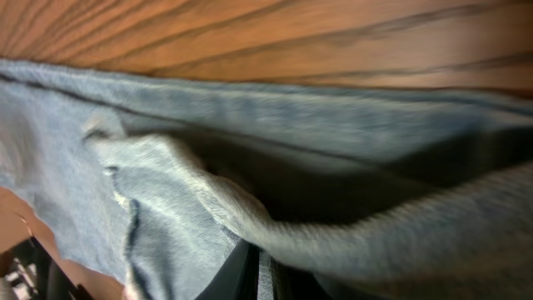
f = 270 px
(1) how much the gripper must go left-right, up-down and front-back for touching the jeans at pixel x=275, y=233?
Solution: right by 4 mm, up by 10 mm, back by 4 mm
